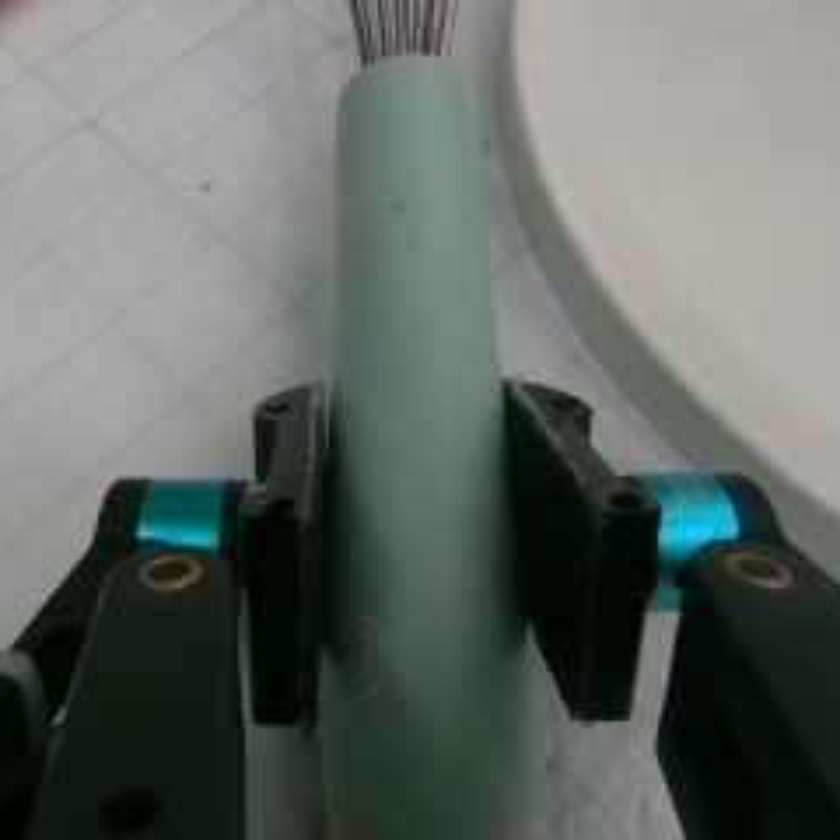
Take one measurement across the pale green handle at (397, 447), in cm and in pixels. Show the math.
Actual size ≈ 1.9 cm
Edge pixels: (334, 447), (502, 447)
Size in pixels = 502 − 334 = 168 px
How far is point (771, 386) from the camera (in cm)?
10.6
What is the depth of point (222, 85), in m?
0.148
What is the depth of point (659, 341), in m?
0.110
